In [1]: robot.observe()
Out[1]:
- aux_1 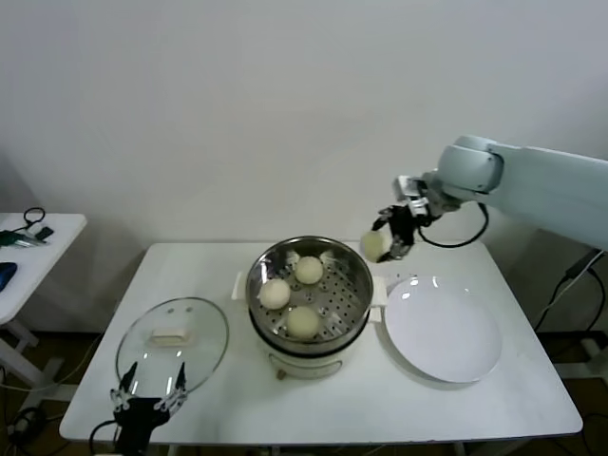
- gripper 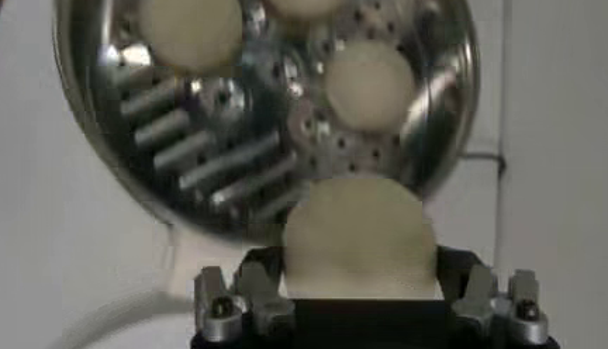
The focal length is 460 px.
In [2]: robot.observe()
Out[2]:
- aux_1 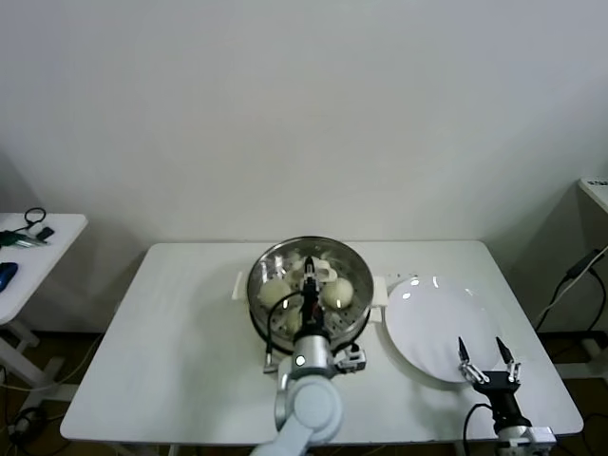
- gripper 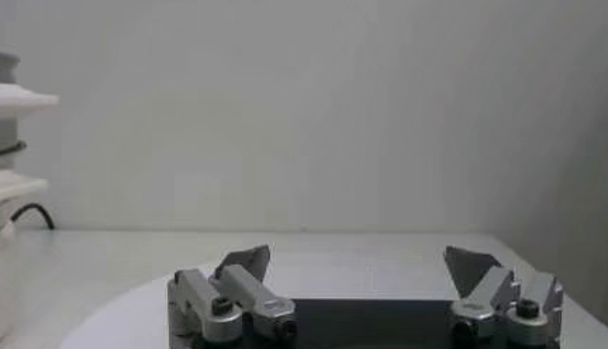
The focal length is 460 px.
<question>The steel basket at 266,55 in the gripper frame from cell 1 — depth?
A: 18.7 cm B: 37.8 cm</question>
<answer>B</answer>
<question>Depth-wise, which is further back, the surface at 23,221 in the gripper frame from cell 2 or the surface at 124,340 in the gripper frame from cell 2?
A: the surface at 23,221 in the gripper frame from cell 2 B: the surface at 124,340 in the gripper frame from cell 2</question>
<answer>A</answer>
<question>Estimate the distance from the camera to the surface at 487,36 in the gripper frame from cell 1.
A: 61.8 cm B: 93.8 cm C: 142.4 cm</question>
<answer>A</answer>
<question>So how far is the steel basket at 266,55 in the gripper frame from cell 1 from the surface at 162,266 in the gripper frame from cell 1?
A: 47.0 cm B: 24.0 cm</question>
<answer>B</answer>
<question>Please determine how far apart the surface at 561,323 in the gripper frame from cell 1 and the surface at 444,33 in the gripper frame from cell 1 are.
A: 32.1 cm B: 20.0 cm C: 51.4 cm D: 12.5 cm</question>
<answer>A</answer>
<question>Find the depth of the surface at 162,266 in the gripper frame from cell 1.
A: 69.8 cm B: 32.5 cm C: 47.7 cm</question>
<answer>C</answer>
